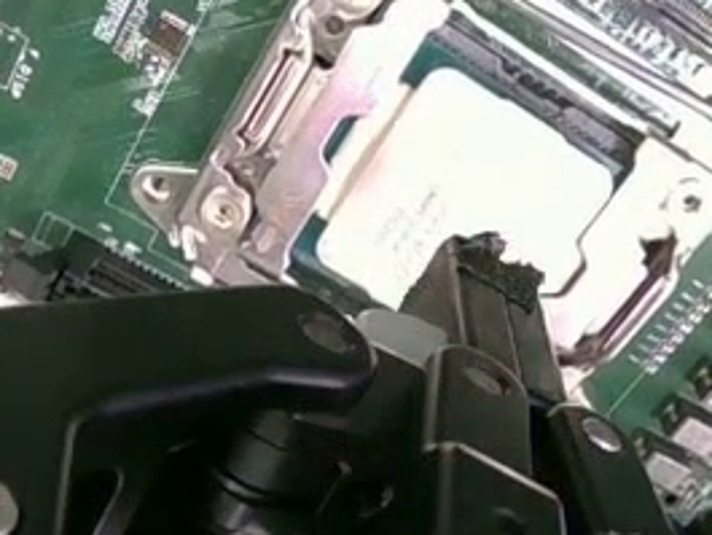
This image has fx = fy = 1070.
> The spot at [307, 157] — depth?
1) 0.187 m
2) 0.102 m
1
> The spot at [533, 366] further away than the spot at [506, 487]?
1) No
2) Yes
2
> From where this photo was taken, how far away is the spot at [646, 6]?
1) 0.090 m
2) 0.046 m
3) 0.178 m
3
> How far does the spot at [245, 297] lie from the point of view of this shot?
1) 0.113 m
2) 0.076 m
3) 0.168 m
1
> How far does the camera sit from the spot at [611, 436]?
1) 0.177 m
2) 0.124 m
2
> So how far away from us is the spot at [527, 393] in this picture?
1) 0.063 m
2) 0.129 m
2
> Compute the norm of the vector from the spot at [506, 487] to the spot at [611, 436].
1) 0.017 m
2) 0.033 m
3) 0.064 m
2
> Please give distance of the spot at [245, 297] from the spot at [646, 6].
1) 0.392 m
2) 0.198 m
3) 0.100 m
3
